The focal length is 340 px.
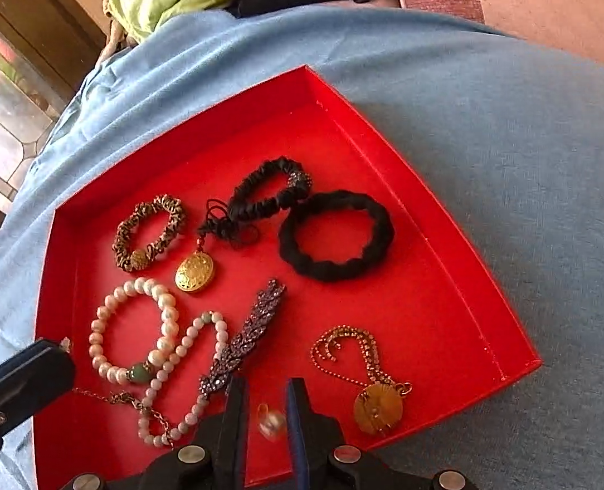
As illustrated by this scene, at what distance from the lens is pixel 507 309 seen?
0.102 meters

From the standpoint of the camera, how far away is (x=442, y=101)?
22.3 centimetres

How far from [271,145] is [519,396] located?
212 millimetres

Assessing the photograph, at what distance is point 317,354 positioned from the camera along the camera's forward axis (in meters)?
0.145

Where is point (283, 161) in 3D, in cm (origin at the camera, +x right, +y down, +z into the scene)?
(-1.1, -5.3, 21.1)

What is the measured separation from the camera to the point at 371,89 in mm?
251

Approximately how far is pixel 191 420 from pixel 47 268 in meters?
0.162

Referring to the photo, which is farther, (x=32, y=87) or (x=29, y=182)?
(x=32, y=87)

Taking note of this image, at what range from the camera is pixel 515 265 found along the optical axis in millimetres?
142

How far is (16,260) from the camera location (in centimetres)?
27.5

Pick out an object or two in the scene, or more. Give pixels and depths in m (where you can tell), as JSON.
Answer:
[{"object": "purple crystal clip", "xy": [247, 338], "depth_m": 0.149}, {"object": "gold chain pendant", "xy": [378, 405]}, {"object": "pearl bracelet", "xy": [102, 333]}, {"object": "red tray", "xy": [453, 316], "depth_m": 0.136}, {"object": "small pearl earring", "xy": [271, 422], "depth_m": 0.129}, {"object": "gold locket", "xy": [194, 272], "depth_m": 0.185}]

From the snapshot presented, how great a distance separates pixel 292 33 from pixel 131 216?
25.9cm

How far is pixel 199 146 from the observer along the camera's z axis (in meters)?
0.243

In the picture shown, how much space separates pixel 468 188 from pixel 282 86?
0.470 feet

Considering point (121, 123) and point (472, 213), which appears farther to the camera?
point (121, 123)

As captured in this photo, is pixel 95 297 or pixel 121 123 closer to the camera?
pixel 95 297

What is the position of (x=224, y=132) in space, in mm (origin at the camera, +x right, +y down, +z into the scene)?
(-55, -86, 242)

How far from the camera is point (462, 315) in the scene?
13.5 cm
